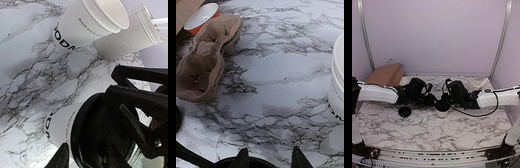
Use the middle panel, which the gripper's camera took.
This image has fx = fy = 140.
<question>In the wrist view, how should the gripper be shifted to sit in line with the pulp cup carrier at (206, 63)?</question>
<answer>left: 12.7 centimeters and up: 0.5 centimeters</answer>
